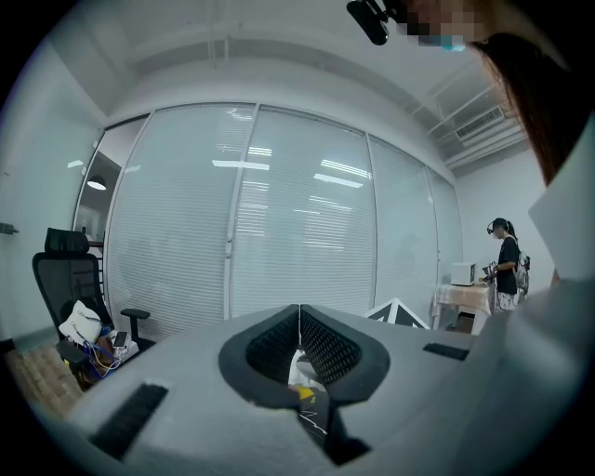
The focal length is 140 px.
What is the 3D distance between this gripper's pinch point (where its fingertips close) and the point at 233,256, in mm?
808

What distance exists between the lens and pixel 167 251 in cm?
71.1

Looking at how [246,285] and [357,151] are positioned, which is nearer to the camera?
[246,285]

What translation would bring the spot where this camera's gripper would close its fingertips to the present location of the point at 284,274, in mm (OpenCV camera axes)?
(-88, 184, 763)

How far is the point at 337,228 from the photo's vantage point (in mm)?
988

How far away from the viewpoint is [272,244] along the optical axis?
875mm

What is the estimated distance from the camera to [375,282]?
1022 millimetres

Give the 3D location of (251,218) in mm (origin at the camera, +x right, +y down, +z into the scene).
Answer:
(-292, -124, 859)

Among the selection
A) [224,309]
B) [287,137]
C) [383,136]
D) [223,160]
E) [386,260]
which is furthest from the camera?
[383,136]

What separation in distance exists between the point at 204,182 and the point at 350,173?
1.105 meters

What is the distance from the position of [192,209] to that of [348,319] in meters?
1.020

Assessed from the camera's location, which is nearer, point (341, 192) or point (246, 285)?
point (246, 285)

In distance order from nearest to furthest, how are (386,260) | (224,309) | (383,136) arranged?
(224,309)
(386,260)
(383,136)

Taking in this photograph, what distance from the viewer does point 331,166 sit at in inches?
40.56

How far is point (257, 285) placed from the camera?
0.826 metres

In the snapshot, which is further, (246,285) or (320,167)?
(320,167)

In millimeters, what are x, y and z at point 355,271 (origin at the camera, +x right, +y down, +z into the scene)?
(434, 251, 990)

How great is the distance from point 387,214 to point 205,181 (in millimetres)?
1448

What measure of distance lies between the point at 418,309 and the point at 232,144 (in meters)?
2.321

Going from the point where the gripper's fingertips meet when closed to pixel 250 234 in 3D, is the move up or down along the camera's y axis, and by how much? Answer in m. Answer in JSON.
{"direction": "up", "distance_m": 0.071}

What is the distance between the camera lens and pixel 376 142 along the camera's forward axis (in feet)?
3.928

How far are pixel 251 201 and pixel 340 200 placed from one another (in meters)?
0.643

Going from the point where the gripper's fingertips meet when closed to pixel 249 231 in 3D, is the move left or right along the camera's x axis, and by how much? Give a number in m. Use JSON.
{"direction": "left", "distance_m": 0.307}

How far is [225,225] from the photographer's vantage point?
0.818 metres

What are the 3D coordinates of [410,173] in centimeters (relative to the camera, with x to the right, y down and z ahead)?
(129.8, -74.0, 127.4)

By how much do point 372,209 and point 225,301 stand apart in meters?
1.275

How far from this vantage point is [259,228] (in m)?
0.866
